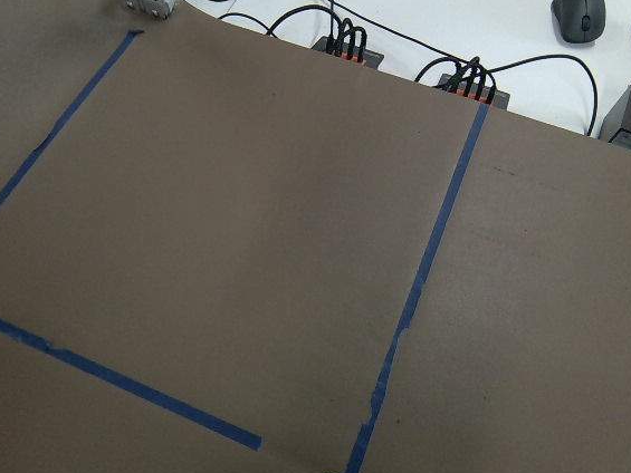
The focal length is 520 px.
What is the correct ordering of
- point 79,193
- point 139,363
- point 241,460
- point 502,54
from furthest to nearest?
point 502,54, point 79,193, point 139,363, point 241,460

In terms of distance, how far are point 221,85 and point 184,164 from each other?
0.108 metres

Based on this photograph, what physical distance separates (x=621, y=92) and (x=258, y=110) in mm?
503

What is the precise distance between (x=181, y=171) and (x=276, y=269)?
0.144m

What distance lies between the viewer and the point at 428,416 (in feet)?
1.355

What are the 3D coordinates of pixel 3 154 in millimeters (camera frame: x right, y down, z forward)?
(-313, -83, 520)

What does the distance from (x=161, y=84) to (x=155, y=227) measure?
0.176 m

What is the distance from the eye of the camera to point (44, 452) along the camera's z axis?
400mm

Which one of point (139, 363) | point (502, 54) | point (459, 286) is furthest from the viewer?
point (502, 54)

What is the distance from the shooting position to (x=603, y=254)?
477mm

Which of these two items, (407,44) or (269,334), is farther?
(407,44)

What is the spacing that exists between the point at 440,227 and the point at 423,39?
0.373m

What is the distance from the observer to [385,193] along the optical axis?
50.4 centimetres

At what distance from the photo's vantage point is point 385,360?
43.2cm

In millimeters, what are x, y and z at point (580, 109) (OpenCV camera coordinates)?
(353, -169, 679)

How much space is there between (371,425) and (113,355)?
8.61 inches

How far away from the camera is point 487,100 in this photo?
0.643 meters

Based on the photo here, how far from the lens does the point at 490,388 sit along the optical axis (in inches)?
16.63

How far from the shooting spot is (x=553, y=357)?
1.425ft

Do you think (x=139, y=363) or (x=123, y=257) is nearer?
(x=139, y=363)

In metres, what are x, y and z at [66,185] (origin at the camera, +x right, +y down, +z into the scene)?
(-0.242, -0.050, 0.505)

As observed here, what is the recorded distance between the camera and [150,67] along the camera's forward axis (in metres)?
0.573

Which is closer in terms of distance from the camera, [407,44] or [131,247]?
[131,247]
